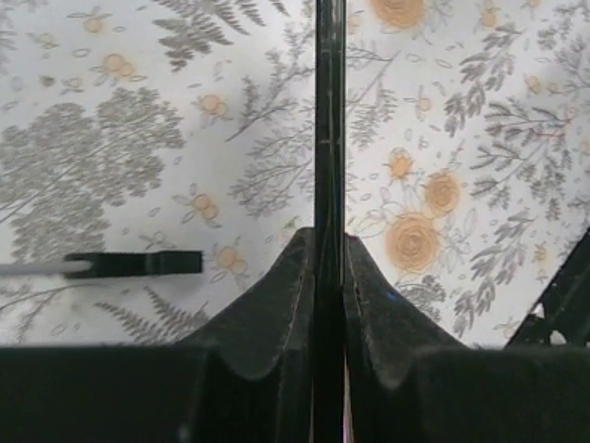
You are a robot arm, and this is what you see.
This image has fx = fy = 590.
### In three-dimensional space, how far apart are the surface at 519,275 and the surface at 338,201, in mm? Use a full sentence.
Going straight from the surface at 519,275 to the surface at 338,201 covers 356 mm.

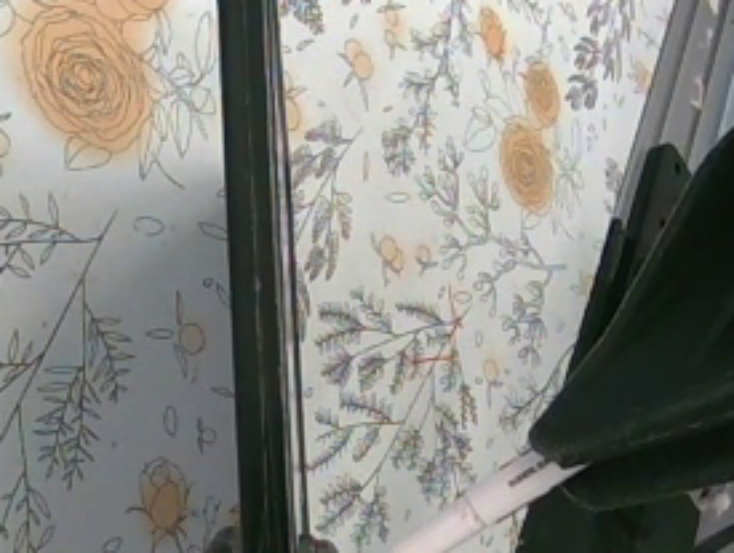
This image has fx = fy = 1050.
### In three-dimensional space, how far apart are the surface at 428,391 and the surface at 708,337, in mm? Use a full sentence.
Going straight from the surface at 428,391 to the surface at 708,337 covers 178 mm.

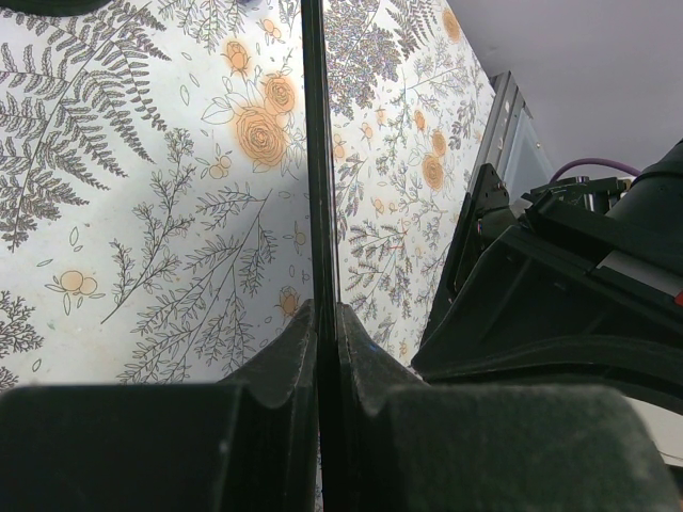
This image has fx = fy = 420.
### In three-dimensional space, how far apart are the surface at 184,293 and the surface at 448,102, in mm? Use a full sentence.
Going straight from the surface at 184,293 to the surface at 448,102 covers 389 mm.

